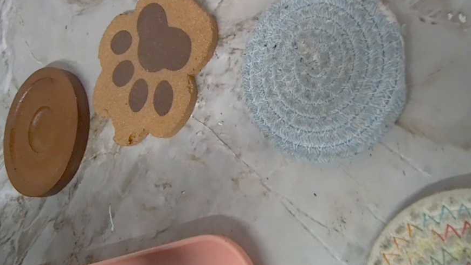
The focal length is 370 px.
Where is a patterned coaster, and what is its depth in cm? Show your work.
Pixel: (323, 70)
Endpoints: (242, 73), (404, 66)
Apparent size = √((404 - 242)² + (73 - 66)²) = 162 px
True size ≈ 10.1 cm
Distance from the camera = focal length · true size / apparent size = 370 · 10.1 / 162 = 23.1 cm
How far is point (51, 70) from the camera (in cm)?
33.2
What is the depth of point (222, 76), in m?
0.257
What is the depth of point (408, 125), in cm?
19.7
